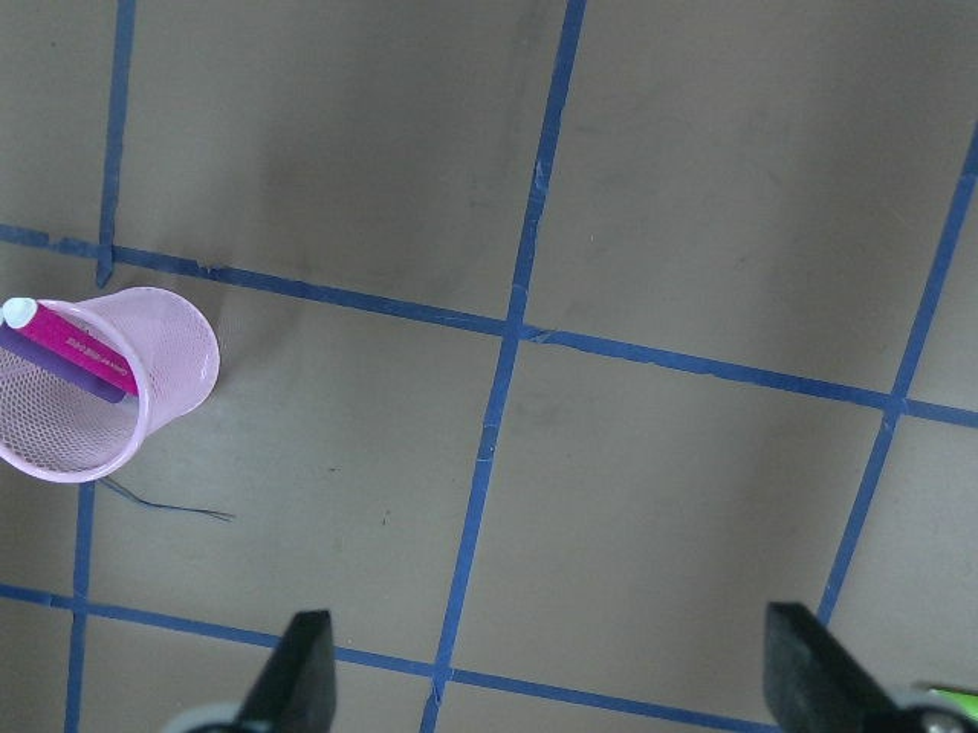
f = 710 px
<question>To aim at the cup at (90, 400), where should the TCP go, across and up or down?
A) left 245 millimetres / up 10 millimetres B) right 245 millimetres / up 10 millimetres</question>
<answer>A</answer>
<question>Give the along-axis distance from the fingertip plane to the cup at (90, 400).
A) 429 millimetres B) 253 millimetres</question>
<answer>B</answer>
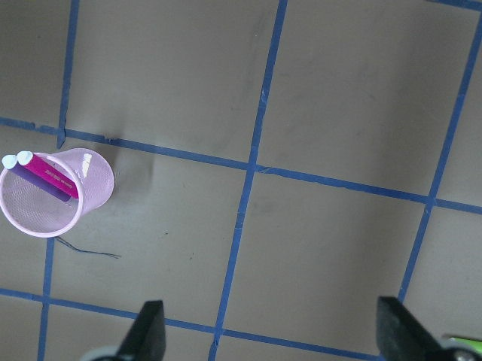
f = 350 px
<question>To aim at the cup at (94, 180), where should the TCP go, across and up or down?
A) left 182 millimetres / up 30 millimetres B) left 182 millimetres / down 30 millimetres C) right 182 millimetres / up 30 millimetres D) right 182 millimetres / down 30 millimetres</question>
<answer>A</answer>
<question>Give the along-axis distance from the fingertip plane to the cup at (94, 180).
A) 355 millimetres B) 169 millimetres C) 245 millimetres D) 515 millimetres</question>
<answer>C</answer>
